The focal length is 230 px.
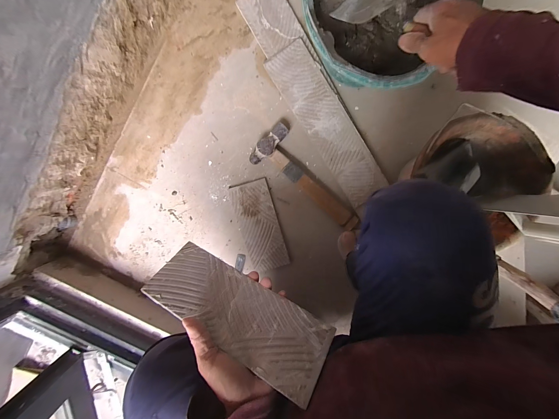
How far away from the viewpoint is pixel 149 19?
0.49m

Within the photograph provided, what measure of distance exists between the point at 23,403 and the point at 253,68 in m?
0.74

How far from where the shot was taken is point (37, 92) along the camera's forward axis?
0.35 metres

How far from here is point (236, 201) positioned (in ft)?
1.88

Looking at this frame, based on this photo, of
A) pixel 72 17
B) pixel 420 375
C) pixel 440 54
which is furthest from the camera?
pixel 72 17

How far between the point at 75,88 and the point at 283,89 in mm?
393

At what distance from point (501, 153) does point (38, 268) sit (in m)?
0.99

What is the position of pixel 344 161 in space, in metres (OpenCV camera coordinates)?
(0.151, -0.113, 0.550)

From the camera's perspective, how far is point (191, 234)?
1.940 feet

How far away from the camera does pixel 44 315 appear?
18.49 inches

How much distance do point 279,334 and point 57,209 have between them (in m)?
0.57

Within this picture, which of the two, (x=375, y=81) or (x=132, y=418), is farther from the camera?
(x=375, y=81)

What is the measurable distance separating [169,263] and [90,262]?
1.275 ft

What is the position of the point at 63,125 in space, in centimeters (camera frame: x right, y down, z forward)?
(-39.6, -15.5, 43.2)

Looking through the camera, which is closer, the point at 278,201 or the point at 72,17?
the point at 72,17

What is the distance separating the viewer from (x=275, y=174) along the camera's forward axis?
0.57 m

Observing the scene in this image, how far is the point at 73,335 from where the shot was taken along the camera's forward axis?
48.1 cm

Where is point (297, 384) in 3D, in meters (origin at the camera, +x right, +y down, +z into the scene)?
(0.021, 0.200, 0.269)

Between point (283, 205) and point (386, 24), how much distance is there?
42.2 centimetres

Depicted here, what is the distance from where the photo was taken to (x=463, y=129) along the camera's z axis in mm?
420

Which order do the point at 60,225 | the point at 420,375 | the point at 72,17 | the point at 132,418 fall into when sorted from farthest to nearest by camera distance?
1. the point at 60,225
2. the point at 72,17
3. the point at 132,418
4. the point at 420,375

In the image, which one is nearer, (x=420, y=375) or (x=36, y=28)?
(x=420, y=375)

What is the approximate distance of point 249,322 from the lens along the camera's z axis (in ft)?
1.01
